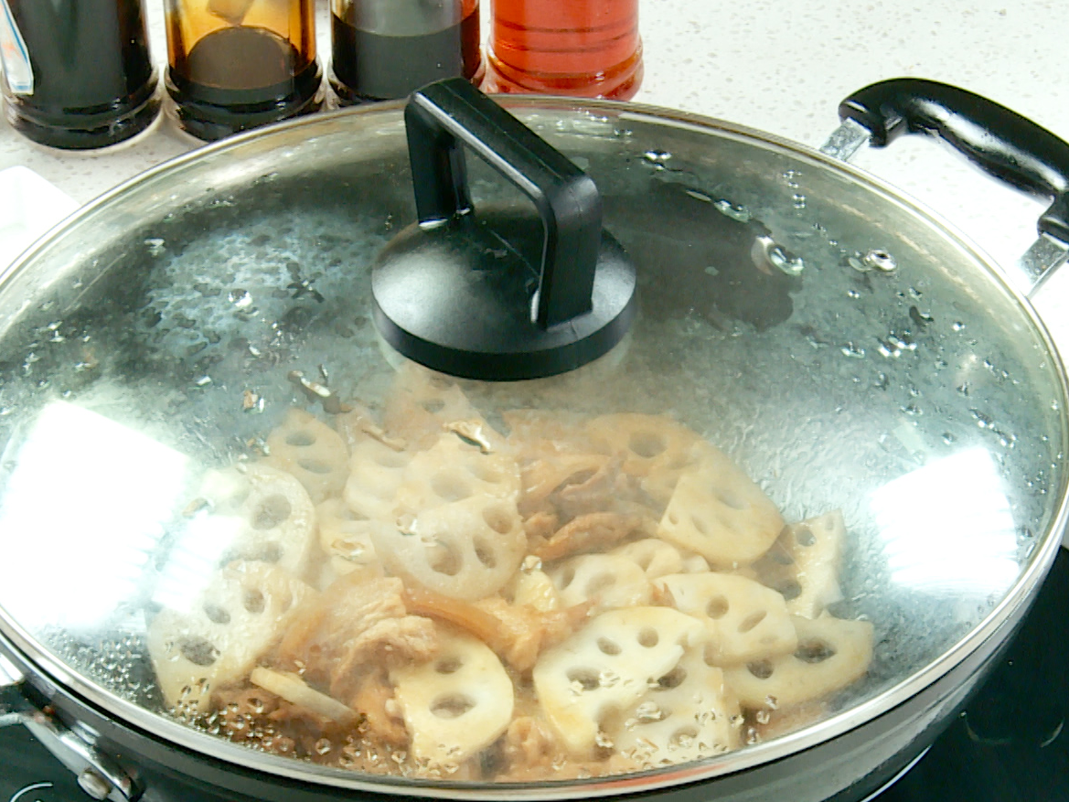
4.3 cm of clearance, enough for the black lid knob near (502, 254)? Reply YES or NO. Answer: NO.
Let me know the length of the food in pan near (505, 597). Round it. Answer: close to 19 cm
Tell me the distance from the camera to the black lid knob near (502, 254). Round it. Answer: Roughly 63 cm from the viewpoint.
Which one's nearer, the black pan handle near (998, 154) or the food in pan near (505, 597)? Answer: I'd say the food in pan.
